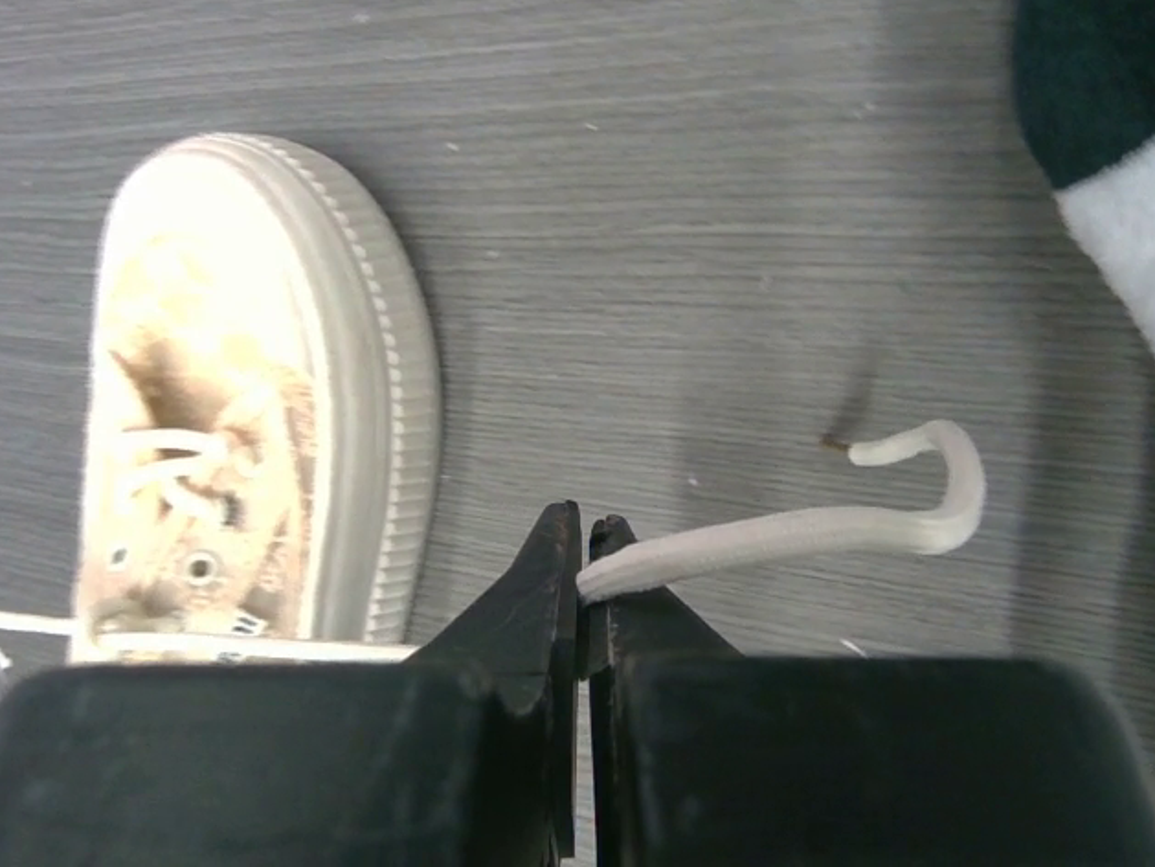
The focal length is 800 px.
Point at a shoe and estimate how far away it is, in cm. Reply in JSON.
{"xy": [265, 388], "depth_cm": 20.7}
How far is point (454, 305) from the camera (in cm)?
23.9
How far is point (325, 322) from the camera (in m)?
0.21
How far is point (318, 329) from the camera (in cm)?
20.5
